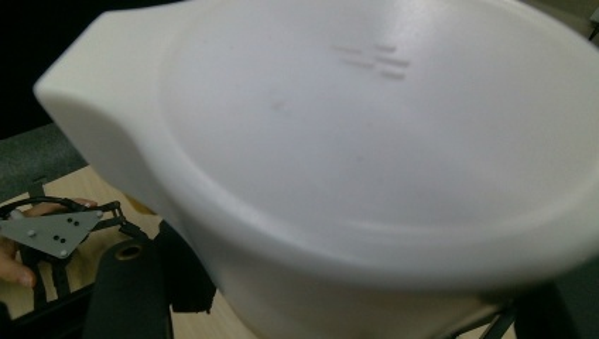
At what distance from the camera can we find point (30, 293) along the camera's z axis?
379mm

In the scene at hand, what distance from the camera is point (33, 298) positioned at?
1.223 feet

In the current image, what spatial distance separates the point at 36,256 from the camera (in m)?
0.38

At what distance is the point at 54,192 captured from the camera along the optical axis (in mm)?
498

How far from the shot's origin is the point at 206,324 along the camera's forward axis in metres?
0.38

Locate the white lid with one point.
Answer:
[382, 163]

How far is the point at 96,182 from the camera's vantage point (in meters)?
0.52

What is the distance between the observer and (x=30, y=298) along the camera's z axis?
0.38 metres
